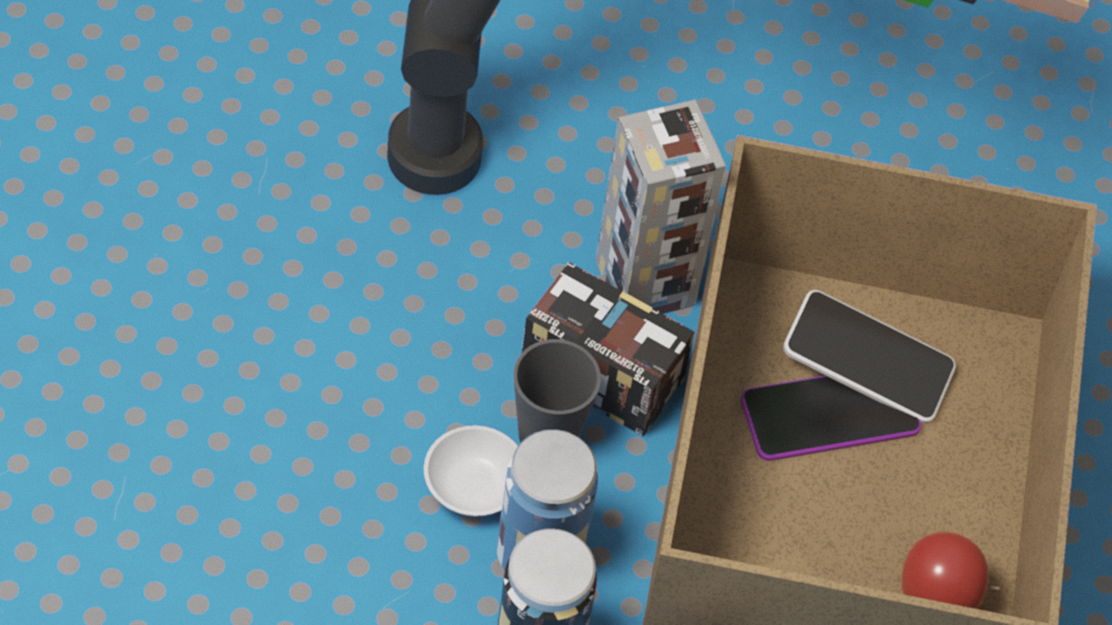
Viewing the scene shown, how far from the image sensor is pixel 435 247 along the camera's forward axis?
242.3 cm

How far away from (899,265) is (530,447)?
42.5cm

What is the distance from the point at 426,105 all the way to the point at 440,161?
73 millimetres

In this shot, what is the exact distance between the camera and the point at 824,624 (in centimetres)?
212.8

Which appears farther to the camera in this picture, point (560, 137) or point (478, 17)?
point (560, 137)

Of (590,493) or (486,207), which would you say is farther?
(486,207)

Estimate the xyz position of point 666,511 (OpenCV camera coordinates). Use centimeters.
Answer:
(8.5, 15.4, 215.1)

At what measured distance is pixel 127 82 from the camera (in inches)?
98.19

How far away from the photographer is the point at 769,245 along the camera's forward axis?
7.909ft

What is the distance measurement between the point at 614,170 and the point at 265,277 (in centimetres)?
32.2

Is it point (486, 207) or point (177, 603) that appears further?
point (486, 207)

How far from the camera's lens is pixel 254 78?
2.508 meters

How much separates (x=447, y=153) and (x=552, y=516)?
42.1 cm

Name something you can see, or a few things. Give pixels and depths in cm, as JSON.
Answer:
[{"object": "jar", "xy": [548, 581], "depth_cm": 209.5}, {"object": "phone", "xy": [819, 418], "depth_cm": 234.6}]

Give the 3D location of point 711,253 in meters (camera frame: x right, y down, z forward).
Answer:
(0.134, -0.051, 2.403)

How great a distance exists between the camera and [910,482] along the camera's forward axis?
7.641ft

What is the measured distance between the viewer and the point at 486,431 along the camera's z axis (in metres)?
2.297

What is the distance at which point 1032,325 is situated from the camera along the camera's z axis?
2.425 m
